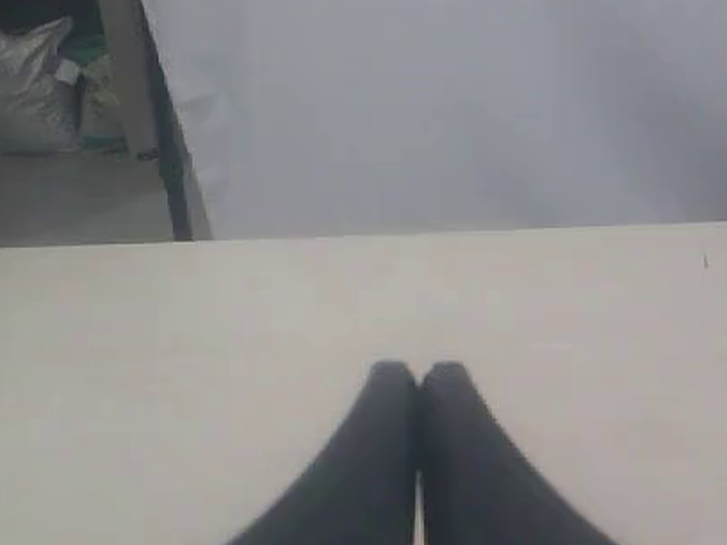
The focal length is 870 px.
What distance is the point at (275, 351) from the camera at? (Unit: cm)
The depth is 58.4 cm.

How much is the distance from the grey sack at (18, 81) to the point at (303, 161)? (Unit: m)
2.113 m or so.

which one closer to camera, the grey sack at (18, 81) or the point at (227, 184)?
That's the point at (227, 184).

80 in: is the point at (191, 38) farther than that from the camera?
No

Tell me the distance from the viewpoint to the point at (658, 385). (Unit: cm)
Approximately 51.1 cm.

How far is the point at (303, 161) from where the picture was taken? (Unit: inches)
40.6 in from the camera.

